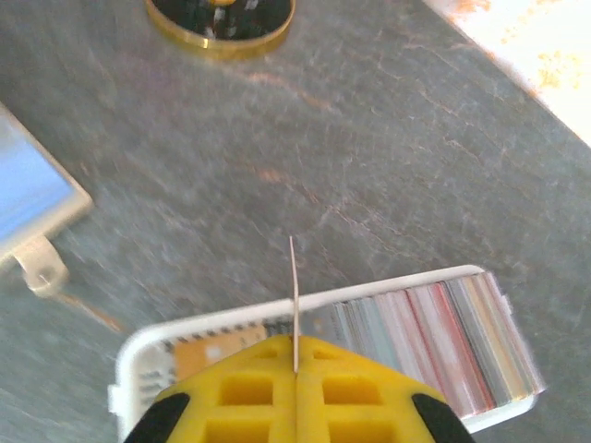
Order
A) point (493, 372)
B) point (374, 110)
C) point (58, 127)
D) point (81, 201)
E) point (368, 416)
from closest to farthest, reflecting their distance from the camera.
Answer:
point (368, 416) → point (493, 372) → point (81, 201) → point (58, 127) → point (374, 110)

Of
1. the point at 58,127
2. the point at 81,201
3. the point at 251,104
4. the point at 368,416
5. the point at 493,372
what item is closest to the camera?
the point at 368,416

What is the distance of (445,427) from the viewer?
5.5cm

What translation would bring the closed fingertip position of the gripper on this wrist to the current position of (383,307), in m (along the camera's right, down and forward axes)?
(0.055, 0.024, 0.144)

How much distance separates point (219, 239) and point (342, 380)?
0.231 metres

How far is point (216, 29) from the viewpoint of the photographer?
0.349m

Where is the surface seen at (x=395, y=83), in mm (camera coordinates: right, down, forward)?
(108, -151, 402)

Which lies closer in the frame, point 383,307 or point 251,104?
point 383,307

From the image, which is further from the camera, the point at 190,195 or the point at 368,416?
the point at 190,195

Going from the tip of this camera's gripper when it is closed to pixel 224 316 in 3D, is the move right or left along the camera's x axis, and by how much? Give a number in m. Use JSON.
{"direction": "left", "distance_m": 0.047}

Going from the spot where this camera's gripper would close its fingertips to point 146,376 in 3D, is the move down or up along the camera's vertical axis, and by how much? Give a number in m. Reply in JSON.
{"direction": "down", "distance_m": 0.062}

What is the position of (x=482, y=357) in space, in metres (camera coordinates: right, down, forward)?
(0.122, 0.093, 0.239)

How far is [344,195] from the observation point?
33.1 centimetres

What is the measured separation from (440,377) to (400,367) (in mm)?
28

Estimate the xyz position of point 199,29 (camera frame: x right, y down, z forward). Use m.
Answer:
(-0.096, -0.181, 0.343)

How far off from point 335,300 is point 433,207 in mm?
169

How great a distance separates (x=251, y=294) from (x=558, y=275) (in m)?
0.299

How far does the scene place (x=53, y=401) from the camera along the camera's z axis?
22.6cm

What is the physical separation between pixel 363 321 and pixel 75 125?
28.0 cm

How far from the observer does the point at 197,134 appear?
0.322 meters

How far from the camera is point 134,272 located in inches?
10.47

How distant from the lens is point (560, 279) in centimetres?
34.9

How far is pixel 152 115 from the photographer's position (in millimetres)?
320

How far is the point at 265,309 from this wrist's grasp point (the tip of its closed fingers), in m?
0.145

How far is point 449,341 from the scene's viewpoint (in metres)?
0.238

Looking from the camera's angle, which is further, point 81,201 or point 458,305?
point 81,201
